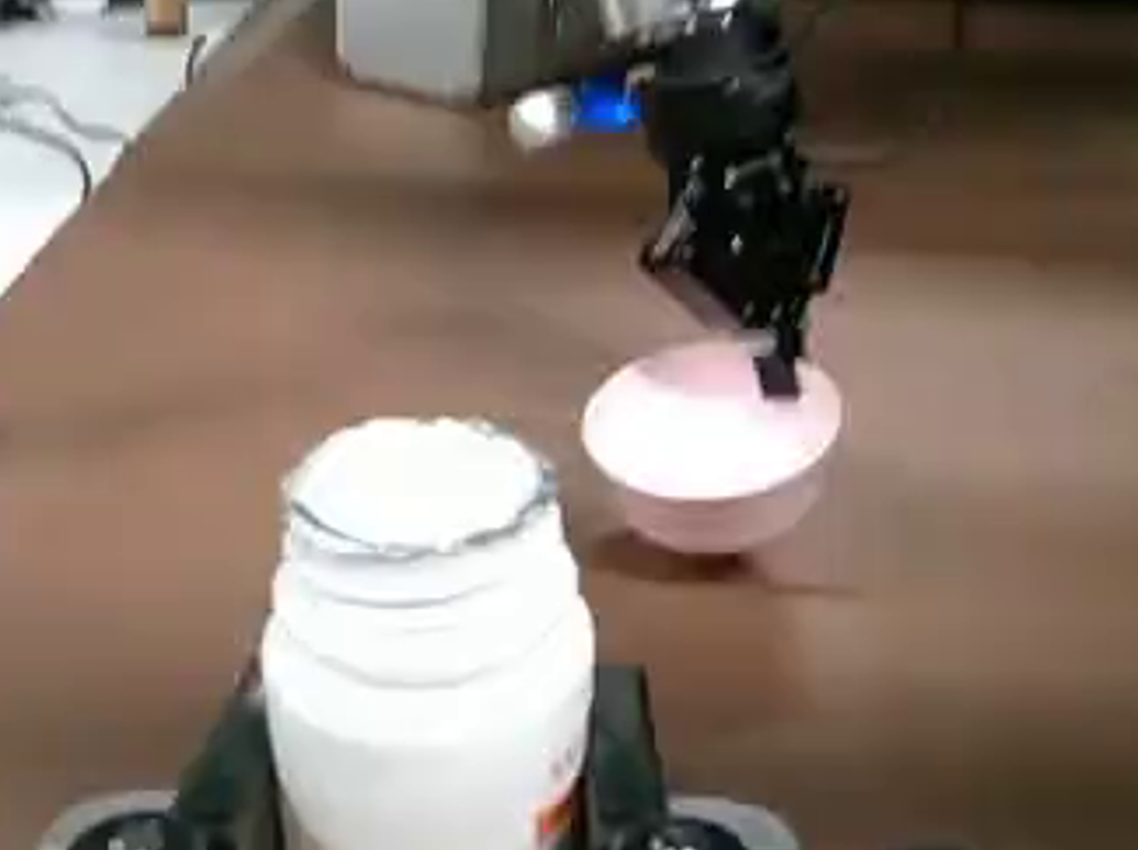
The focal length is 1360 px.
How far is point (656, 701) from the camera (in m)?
0.572
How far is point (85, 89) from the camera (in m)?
1.241
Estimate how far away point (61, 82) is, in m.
1.248
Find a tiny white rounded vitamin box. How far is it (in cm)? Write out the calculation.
Location: (421, 711)
Endpoints: (267, 727), (586, 727)
Size in pixels = 586 - 267 = 319 px
True size ~ 3.0 cm
Distance = focal length * true size / size in pixels = 1360 * 3.0 / 319 = 12.8 cm
